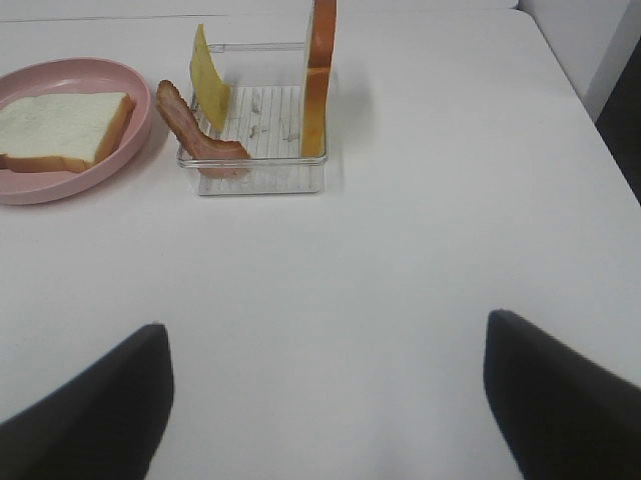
Is the point at (500, 261) or is the point at (125, 109) the farther one from the camera?
The point at (125, 109)
does the point at (136, 275) sit closer to the lens than the point at (50, 175) does
Yes
Along the viewing direction, how far away is the point at (356, 427) (inches)?
13.2 inches
